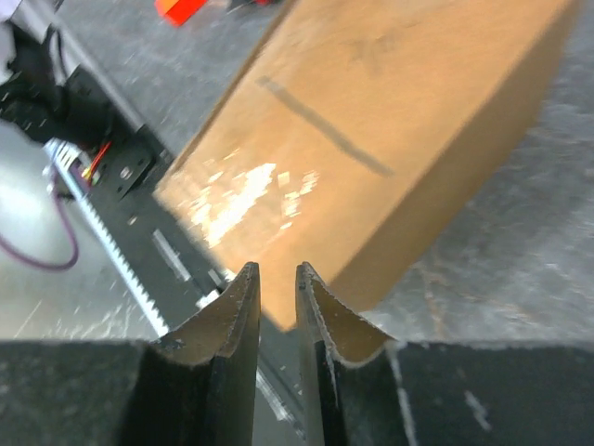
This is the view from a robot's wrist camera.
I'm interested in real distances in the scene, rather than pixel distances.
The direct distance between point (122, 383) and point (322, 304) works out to 0.072 metres.
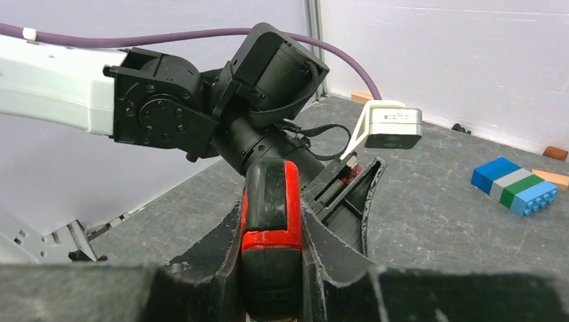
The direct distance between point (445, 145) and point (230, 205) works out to 0.456 metres.
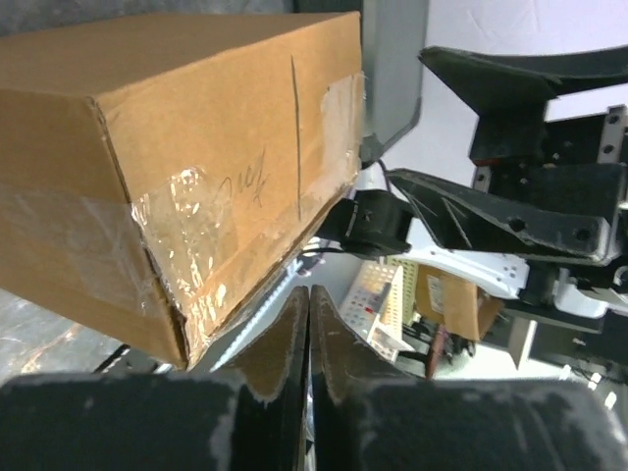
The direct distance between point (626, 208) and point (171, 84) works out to 0.293 metres.
